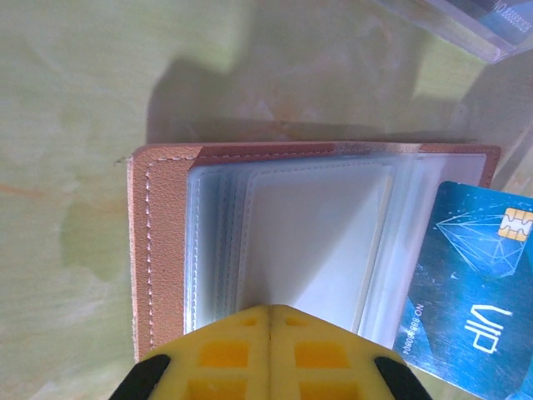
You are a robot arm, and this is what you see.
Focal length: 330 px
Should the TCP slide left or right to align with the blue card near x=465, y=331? right
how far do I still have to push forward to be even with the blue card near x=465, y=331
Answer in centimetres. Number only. 1.9
